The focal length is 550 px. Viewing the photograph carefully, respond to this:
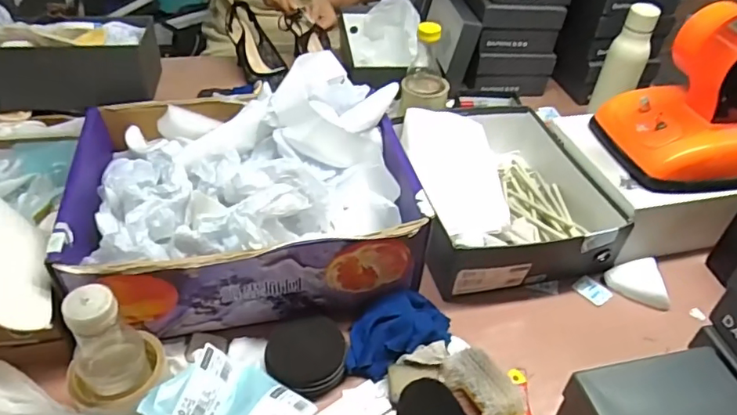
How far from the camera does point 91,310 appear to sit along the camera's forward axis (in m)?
0.456

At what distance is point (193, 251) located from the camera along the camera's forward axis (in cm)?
62.4

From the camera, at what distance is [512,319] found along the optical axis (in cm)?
69.7

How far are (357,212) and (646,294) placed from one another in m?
0.398

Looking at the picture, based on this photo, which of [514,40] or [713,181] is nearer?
[713,181]

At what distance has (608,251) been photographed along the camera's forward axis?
0.722 meters

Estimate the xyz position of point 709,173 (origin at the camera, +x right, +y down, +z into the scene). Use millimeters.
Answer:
(445, -44, 709)

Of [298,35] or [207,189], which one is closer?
[207,189]

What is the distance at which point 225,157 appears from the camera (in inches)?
27.54

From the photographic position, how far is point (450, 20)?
117.1 cm

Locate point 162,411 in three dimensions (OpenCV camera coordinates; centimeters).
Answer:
(-19.6, 19.4, 52.0)

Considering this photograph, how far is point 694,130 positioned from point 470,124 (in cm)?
30.6

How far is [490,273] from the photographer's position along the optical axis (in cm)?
69.1

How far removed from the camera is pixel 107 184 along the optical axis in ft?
2.128

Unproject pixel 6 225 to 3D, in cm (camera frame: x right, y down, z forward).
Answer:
(-38.5, 2.0, 58.5)

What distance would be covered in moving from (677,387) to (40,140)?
2.745 ft

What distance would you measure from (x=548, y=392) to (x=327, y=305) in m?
0.278

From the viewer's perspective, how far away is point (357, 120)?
74.0cm

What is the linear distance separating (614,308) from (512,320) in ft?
0.464

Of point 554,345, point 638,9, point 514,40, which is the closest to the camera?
point 554,345

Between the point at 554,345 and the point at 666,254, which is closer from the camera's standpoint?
the point at 554,345

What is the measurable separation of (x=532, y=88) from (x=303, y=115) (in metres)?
0.593

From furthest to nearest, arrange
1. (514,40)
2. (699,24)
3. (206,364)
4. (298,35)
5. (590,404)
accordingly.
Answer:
(298,35), (514,40), (699,24), (206,364), (590,404)
